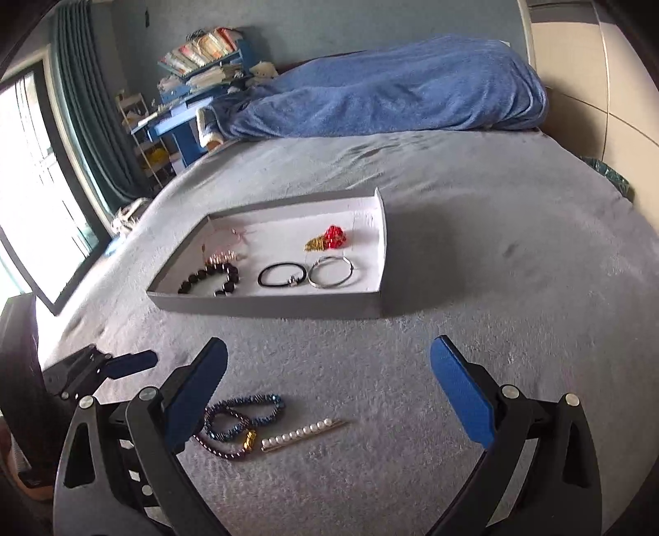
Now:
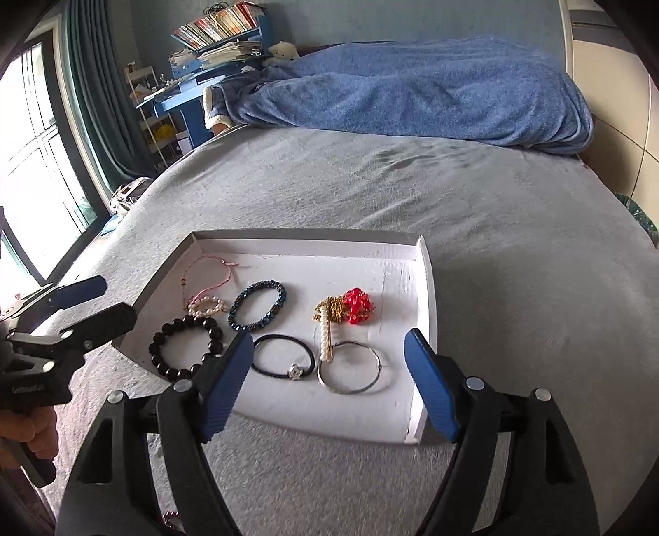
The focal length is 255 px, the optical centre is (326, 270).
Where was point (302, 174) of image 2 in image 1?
[290, 170]
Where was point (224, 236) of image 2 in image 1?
[233, 213]
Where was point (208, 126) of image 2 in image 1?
[203, 144]
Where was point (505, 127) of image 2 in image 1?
[462, 113]
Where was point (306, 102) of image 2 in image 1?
[288, 115]
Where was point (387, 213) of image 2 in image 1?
[357, 186]
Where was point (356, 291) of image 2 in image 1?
[332, 228]
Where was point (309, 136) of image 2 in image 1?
[293, 144]
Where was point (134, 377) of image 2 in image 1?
[163, 318]
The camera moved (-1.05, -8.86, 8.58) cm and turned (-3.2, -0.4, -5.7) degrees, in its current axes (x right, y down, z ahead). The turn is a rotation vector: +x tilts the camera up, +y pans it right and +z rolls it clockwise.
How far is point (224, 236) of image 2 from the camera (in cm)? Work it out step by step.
In image 1: (233, 213)
Lens distortion: too large to triangulate
Depth ≈ 30.0 cm
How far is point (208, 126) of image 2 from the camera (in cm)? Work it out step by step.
In image 1: (203, 144)
Lens distortion: too large to triangulate
Depth ≈ 78.8 cm
